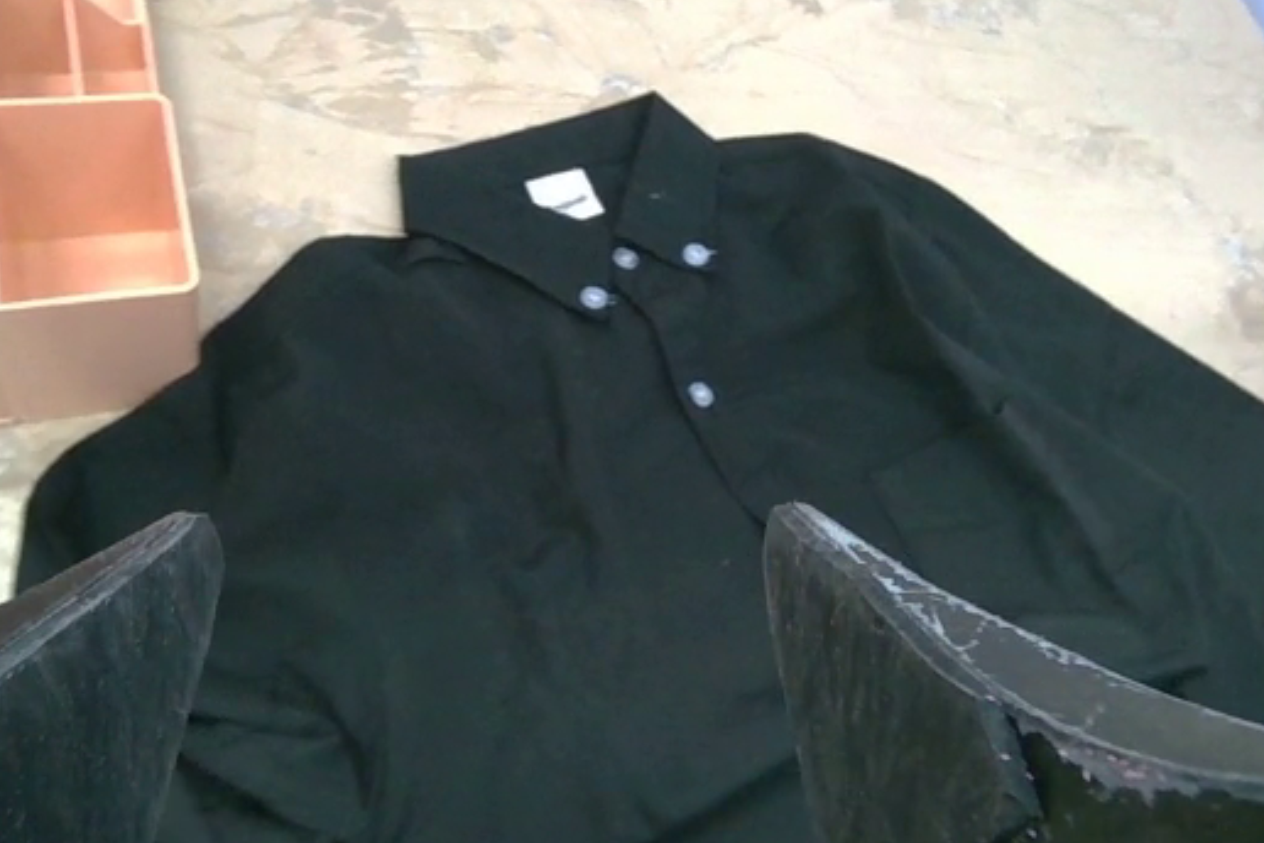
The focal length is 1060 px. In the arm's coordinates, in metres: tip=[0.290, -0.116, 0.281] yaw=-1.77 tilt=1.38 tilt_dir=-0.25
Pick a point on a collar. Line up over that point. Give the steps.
Collar: pixel (469, 207)
Spot straight below the gripper: (332, 783)
Offset right in the picture ≈ 0.038 m
Offset up in the picture ≈ 0.256 m
Picture right, in the arm's axes = (cos(yaw), sin(yaw)) = (cos(-1.77), sin(-1.77)) = (-0.198, -0.980)
Picture up, in the arm's axes = (-sin(yaw), cos(yaw)) = (0.980, -0.198)
Move = offset right × picture right + offset up × picture up = 0.038 × (-0.198, -0.980) + 0.256 × (0.980, -0.198) = (0.243, -0.088) m
New position = tip + move = (0.290, -0.116) + (0.243, -0.088) = (0.533, -0.204) m
Distance to move = √(0.243² + (-0.088)²) = 0.258 m
Lined up before moving (within 0.02 m)? 0.258 ≥ 0.02, so no
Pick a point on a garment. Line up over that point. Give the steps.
Garment: pixel (491, 432)
Spot straight below the gripper: (332, 783)
Offset right in the picture ≈ 0.053 m
Offset up in the picture ≈ 0.144 m
Picture right, in the arm's axes = (cos(yaw), sin(yaw)) = (cos(-1.77), sin(-1.77)) = (-0.198, -0.980)
Picture up, in the arm's axes = (-sin(yaw), cos(yaw)) = (0.980, -0.198)
Move = offset right × picture right + offset up × picture up = 0.053 × (-0.198, -0.980) + 0.144 × (0.980, -0.198) = (0.131, -0.080) m
New position = tip + move = (0.290, -0.116) + (0.131, -0.080) = (0.421, -0.196) m
Distance to move = √(0.131² + (-0.080)²) = 0.153 m
Lined up before moving (within 0.02 m)? 0.153 ≥ 0.02, so no
